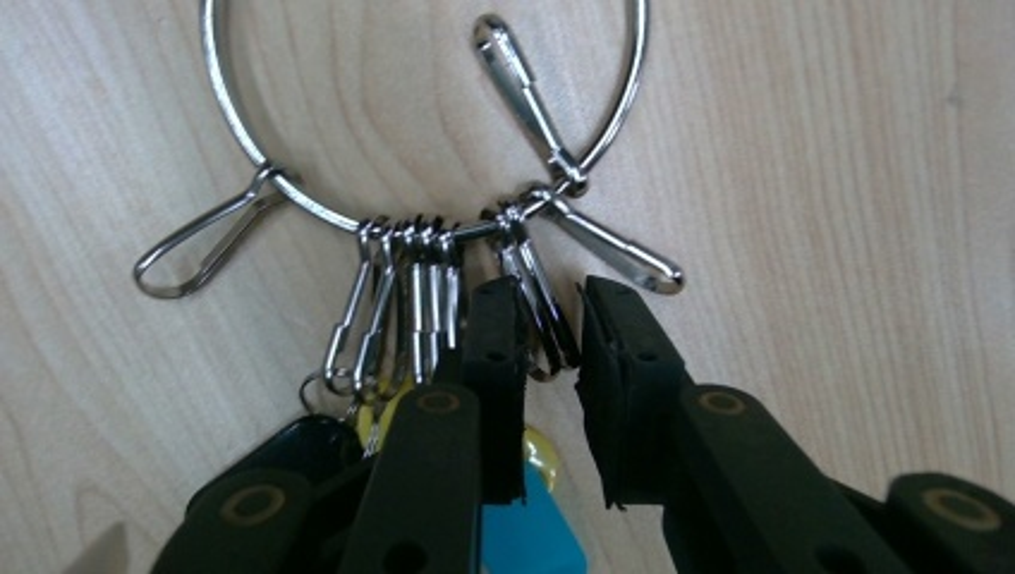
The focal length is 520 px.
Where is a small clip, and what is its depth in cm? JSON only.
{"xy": [259, 202], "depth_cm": 10.7}
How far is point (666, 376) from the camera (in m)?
0.07
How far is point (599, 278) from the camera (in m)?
0.11
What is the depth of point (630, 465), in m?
0.08
